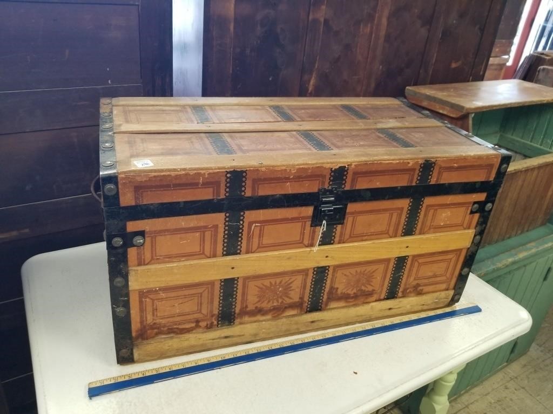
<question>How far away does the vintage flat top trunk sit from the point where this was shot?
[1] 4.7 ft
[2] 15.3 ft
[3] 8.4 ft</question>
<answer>[1]</answer>
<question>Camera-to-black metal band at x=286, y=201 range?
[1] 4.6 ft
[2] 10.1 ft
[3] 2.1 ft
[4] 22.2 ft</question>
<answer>[1]</answer>
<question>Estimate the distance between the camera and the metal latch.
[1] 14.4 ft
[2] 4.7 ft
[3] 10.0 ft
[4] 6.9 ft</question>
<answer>[2]</answer>
